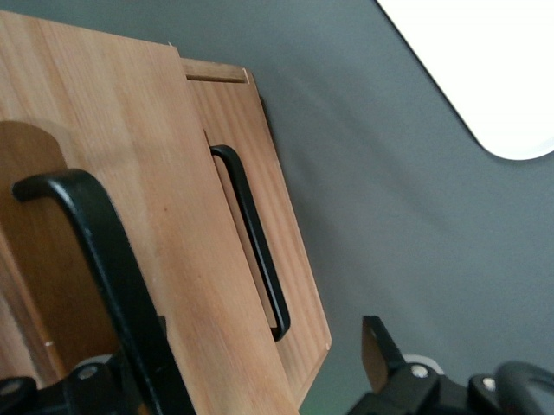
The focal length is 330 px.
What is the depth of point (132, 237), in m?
0.155
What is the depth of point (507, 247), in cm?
30.1
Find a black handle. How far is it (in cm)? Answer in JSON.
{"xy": [226, 153], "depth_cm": 26.0}
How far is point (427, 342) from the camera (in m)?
0.364
